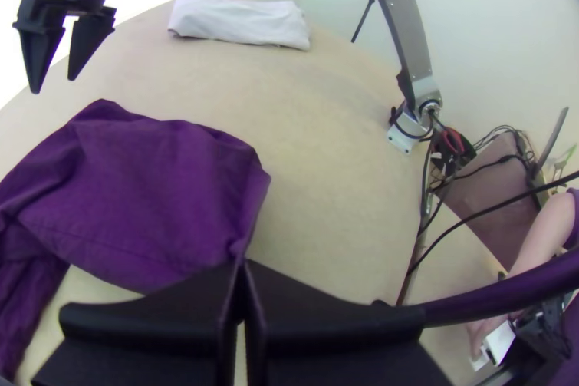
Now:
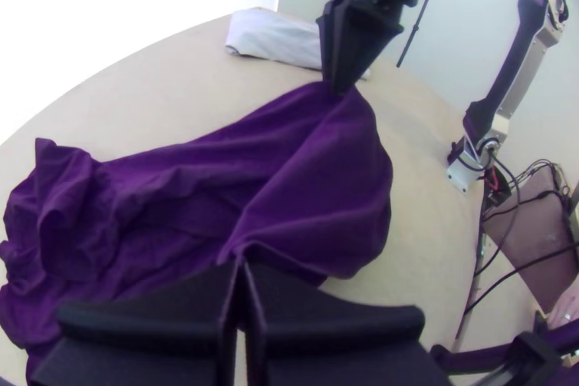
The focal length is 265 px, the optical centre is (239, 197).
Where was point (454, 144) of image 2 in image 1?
[394, 108]
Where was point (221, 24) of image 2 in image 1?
[165, 9]
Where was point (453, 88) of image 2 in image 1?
hidden
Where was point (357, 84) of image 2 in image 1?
[296, 55]
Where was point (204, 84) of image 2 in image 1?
[145, 67]
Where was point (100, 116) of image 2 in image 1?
[53, 107]
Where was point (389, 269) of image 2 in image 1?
[318, 226]
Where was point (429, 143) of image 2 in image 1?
[370, 107]
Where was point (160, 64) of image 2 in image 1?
[107, 52]
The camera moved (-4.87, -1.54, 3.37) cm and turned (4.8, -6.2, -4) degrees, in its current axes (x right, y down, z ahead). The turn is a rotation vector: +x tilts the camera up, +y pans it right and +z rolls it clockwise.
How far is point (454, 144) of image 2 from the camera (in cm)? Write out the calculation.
Match in image 1: (394, 108)
Lens distortion: too large to triangulate
Estimated depth ≈ 36.7 cm
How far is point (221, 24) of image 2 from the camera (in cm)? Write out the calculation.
Match in image 1: (165, 9)
Lens distortion: too large to triangulate
Estimated depth ≈ 57.9 cm
